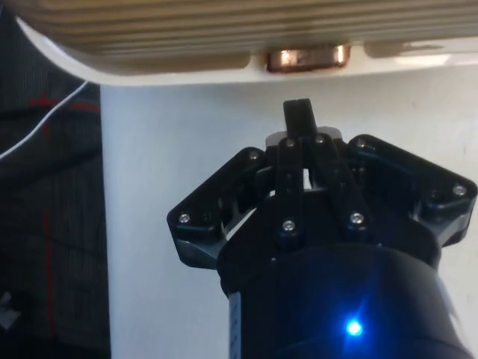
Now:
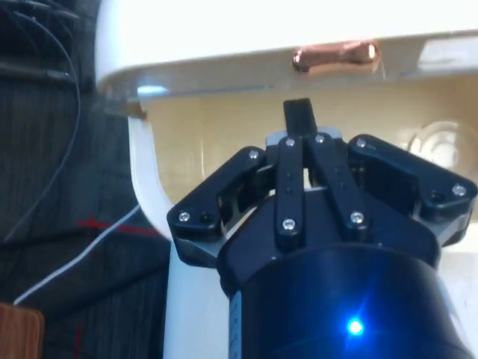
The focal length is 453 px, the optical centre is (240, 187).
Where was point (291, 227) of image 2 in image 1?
moved
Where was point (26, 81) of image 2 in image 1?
out of view
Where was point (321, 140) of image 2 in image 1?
moved
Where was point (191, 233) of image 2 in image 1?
moved
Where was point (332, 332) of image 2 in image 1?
on the gripper
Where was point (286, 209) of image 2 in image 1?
moved
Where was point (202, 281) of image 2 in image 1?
[143, 143]
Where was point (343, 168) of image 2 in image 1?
moved
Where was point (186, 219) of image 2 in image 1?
moved
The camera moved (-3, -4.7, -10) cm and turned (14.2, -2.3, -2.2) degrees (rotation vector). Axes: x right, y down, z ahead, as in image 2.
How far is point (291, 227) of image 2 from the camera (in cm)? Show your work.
Match in image 1: it moved, so can't triangulate
Estimated depth ≈ 14.1 cm
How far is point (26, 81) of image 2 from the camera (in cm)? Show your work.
Match in image 1: out of view, so can't triangulate
Estimated depth ≈ 139.8 cm
